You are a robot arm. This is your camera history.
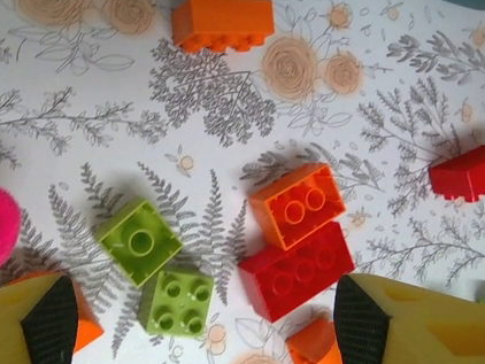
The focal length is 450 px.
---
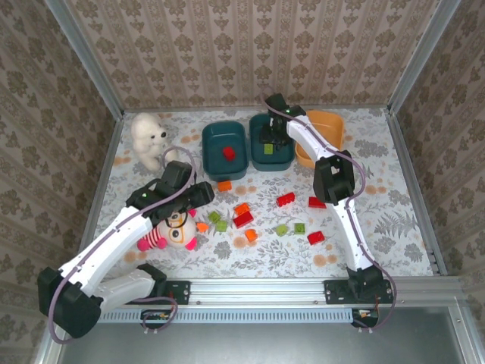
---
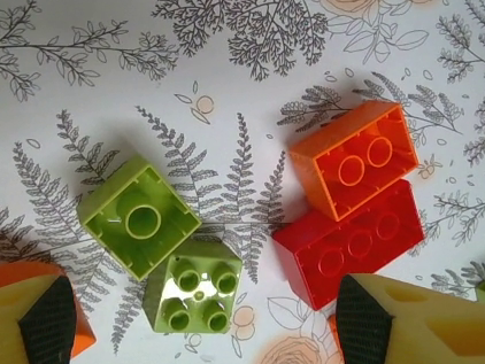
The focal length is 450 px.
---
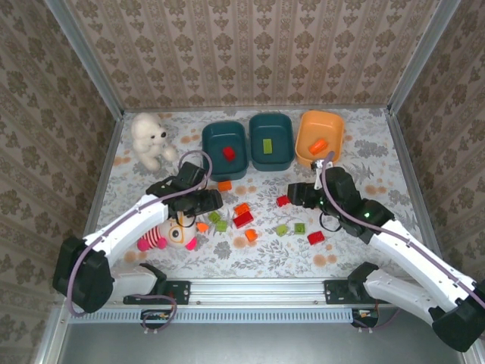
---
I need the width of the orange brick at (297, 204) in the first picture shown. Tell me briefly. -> It measures about 3.6 cm.
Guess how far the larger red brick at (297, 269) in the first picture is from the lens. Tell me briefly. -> 25.4 cm from the camera.
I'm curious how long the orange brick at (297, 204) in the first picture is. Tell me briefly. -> close to 5.2 cm
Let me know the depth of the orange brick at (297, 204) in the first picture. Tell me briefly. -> Roughly 25.7 cm from the viewpoint.
